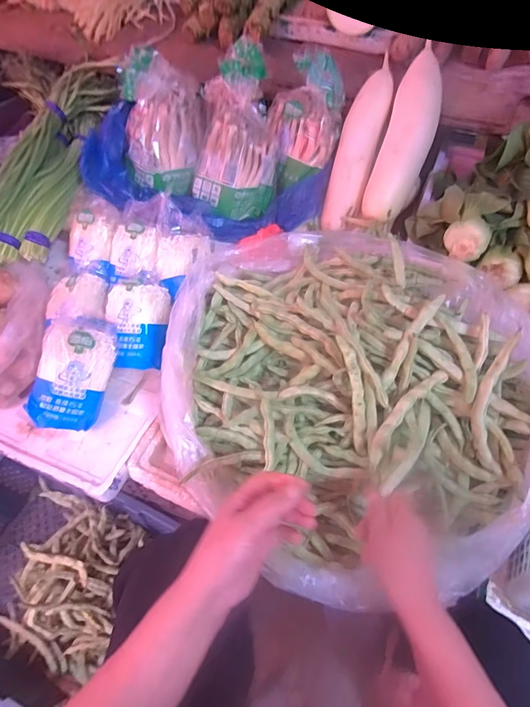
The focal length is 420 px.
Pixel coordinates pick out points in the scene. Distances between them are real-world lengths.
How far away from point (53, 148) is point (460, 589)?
3.322ft

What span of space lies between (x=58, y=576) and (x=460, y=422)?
747 mm

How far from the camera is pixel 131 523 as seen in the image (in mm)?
853

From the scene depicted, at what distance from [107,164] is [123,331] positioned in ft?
1.198

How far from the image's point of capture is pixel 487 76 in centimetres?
79.4

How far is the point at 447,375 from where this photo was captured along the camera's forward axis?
0.541 meters

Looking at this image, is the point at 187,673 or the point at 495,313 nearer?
the point at 187,673

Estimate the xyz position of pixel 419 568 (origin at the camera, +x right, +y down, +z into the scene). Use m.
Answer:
(0.145, 0.201, 0.390)

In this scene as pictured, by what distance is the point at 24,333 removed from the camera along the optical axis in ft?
2.300

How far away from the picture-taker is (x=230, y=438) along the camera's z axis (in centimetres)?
55.5

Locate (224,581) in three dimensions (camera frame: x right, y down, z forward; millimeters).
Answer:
(-35, 194, 354)

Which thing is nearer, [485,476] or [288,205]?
[485,476]

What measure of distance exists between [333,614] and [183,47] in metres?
1.194

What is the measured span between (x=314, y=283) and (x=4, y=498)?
0.818 metres

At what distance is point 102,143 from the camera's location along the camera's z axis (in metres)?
0.793

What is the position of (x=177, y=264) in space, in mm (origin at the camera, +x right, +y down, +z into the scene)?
(-148, -151, 701)

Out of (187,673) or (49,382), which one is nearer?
(187,673)

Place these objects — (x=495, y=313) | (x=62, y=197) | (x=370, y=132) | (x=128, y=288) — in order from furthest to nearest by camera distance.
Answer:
(x=62, y=197), (x=370, y=132), (x=128, y=288), (x=495, y=313)

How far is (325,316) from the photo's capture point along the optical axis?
582mm

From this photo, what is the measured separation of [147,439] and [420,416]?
0.389 m

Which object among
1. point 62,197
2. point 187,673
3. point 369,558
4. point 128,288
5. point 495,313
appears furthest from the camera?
point 62,197

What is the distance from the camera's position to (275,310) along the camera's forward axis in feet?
2.043

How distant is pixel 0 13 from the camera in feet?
3.427
